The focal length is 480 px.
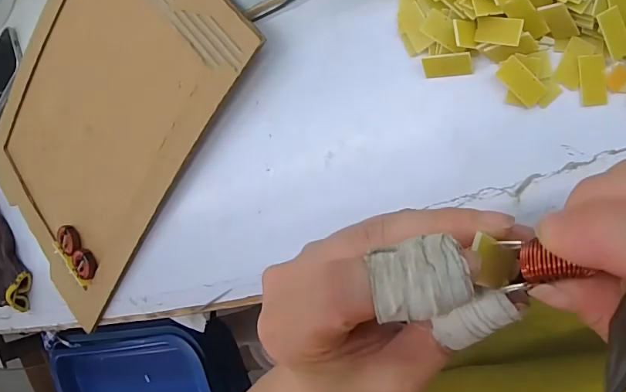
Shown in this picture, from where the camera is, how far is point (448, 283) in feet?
0.40

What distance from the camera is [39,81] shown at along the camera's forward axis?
411 mm

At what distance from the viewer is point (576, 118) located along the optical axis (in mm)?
231

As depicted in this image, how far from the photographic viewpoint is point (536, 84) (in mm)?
233

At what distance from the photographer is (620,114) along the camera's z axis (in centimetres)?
21.9

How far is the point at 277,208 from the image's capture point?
323mm

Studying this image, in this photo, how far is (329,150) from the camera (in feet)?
0.98

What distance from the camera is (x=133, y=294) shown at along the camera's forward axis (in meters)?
0.40
